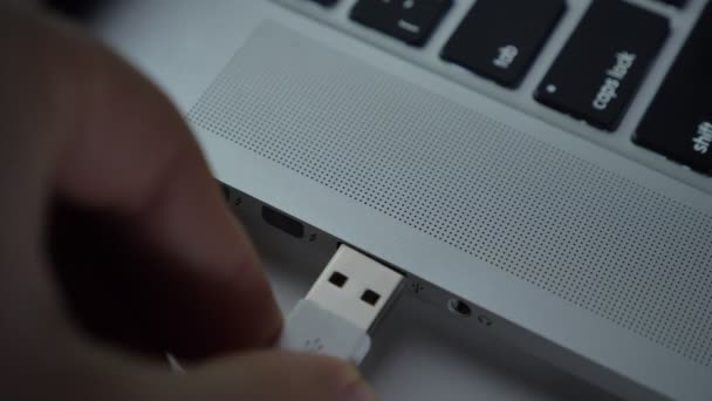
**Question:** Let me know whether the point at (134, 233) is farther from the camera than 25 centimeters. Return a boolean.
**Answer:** false

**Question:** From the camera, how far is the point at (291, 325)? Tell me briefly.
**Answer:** Roughly 19.7 centimeters.

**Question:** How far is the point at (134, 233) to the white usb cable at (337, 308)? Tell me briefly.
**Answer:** Straight line: 6.4 centimeters.

